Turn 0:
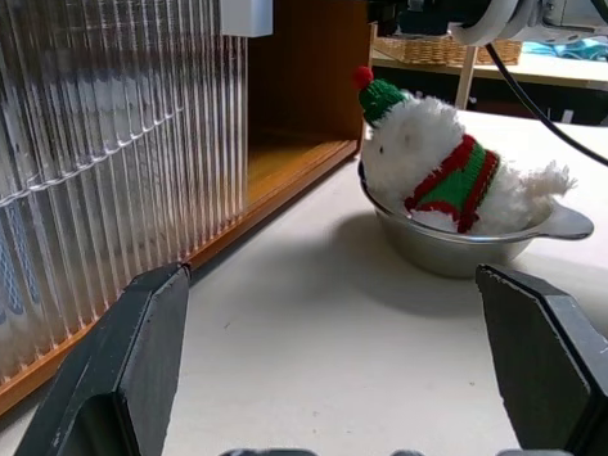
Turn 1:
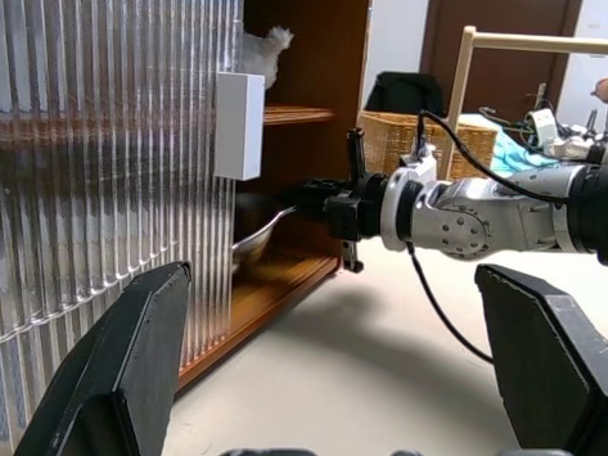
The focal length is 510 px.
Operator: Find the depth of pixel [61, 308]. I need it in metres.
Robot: 0.208
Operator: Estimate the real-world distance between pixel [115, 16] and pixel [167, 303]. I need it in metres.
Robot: 0.169
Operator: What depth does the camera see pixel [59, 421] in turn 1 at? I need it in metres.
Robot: 0.063
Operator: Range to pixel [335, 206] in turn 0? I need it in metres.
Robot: 0.402
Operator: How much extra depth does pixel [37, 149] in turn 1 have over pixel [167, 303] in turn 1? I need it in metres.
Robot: 0.097
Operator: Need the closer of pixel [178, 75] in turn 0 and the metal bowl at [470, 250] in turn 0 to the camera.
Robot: pixel [178, 75] in turn 0
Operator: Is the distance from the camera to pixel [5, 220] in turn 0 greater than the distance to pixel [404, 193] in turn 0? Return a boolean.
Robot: false
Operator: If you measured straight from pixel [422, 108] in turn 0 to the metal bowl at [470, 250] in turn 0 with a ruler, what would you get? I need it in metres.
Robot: 0.090
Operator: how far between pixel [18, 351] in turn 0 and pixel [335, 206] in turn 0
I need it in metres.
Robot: 0.256
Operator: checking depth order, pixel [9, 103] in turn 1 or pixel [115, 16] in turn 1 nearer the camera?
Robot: pixel [9, 103] in turn 1
